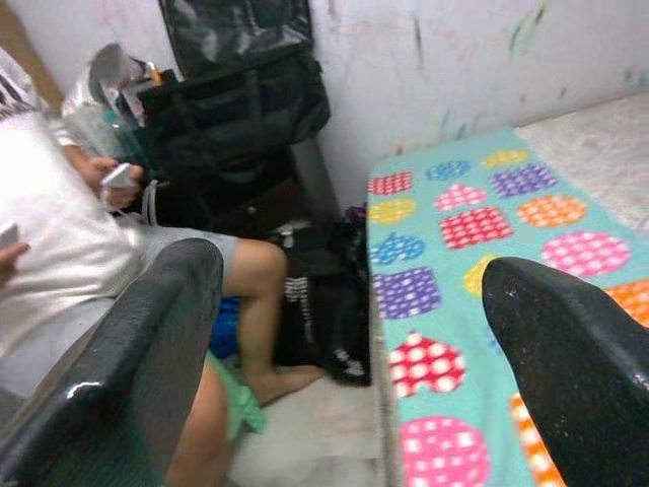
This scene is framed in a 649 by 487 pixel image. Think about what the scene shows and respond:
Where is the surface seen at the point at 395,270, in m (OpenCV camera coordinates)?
(0.138, 0.053, 0.829)

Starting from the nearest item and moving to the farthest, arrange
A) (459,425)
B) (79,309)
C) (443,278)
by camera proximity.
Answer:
(459,425)
(79,309)
(443,278)

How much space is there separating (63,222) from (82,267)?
81 mm

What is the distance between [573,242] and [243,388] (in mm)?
821

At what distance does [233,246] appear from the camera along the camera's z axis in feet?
3.007

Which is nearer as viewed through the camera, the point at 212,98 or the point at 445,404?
the point at 445,404

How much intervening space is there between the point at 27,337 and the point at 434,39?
122.8cm

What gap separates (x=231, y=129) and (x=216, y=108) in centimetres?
6.0

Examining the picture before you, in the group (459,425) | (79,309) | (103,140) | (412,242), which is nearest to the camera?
(459,425)

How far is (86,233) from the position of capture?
2.333 feet

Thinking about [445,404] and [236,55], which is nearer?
[445,404]

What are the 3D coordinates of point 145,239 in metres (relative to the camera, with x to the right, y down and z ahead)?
(-0.383, -0.009, 0.864)

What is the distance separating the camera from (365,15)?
1194 millimetres

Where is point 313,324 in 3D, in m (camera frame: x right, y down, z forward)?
(-0.038, 0.224, 1.147)

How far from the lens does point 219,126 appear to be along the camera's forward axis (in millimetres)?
999

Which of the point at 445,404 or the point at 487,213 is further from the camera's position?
the point at 487,213

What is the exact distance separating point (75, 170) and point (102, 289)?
23.1 centimetres

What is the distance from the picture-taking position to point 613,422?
0.061 metres

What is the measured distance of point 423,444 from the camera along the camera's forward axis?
50.1 cm

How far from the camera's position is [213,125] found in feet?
3.283

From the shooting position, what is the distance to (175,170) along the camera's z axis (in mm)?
1063

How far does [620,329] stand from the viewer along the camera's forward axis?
0.064m

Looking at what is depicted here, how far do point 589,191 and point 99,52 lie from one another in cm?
133.8
